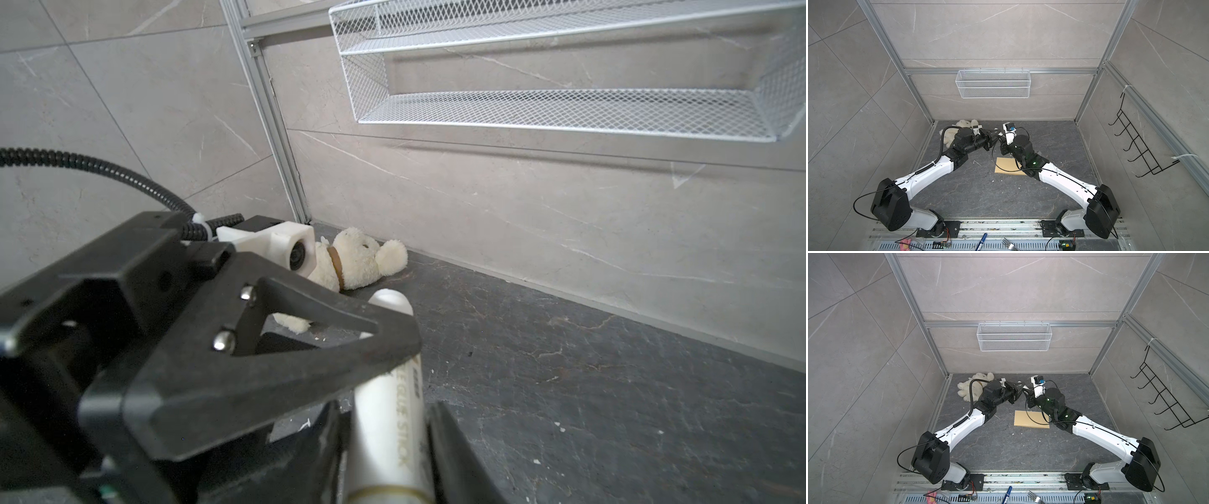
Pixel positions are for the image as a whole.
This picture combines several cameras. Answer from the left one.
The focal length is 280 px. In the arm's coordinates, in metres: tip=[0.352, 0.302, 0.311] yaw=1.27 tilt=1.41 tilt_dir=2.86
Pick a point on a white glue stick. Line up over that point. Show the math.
White glue stick: pixel (385, 435)
Spot straight below the gripper: (382, 413)
Gap right in the image ~ 0.002 m
Gap up in the image ~ -0.011 m
Image right, in the arm's axes = (cos(yaw), sin(yaw)) = (cos(1.27), sin(1.27)) = (0.296, 0.955)
Image up, in the arm's axes = (-sin(yaw), cos(yaw)) = (-0.955, 0.296)
Move = gap right * image right + gap up * image up = 0.002 * (0.296, 0.955) + (-0.011) * (-0.955, 0.296) = (0.011, -0.001) m
Target = tip + move = (0.352, 0.302) + (0.011, -0.001) = (0.363, 0.301) m
Length of the move = sqrt(0.011**2 + (-0.001)**2) = 0.011 m
Lined up before moving (within 0.02 m)? 0.011 < 0.02, so yes
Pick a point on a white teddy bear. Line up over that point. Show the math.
White teddy bear: pixel (357, 261)
Spot straight below the gripper: (382, 413)
Gap right in the image ~ -0.070 m
Gap up in the image ~ 0.365 m
Image right, in the arm's axes = (cos(yaw), sin(yaw)) = (cos(1.27), sin(1.27)) = (0.296, 0.955)
Image up, in the arm's axes = (-sin(yaw), cos(yaw)) = (-0.955, 0.296)
Move = gap right * image right + gap up * image up = -0.070 * (0.296, 0.955) + 0.365 * (-0.955, 0.296) = (-0.369, 0.041) m
Target = tip + move = (0.352, 0.302) + (-0.369, 0.041) = (-0.017, 0.343) m
Length of the move = sqrt((-0.369)**2 + 0.041**2) = 0.371 m
Lined up before moving (within 0.02 m)? 0.371 >= 0.02, so no
